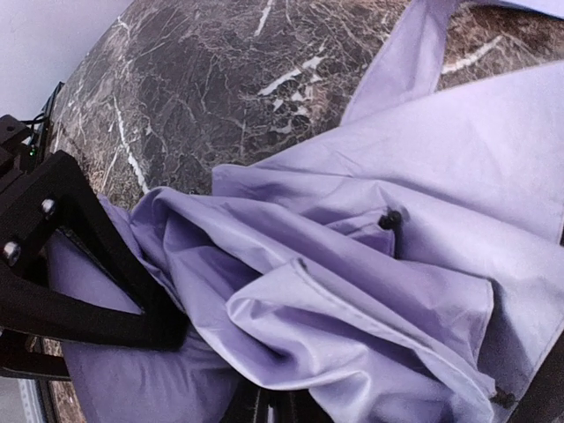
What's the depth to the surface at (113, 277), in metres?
Approximately 0.091 m

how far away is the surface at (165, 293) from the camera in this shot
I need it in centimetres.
Approximately 9.9 cm

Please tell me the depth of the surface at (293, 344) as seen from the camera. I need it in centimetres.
Approximately 7.5 cm

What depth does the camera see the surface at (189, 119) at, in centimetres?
Approximately 18.1 cm

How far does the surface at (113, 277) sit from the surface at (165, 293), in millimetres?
Approximately 19 mm

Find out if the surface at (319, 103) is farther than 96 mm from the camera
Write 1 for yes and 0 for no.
1

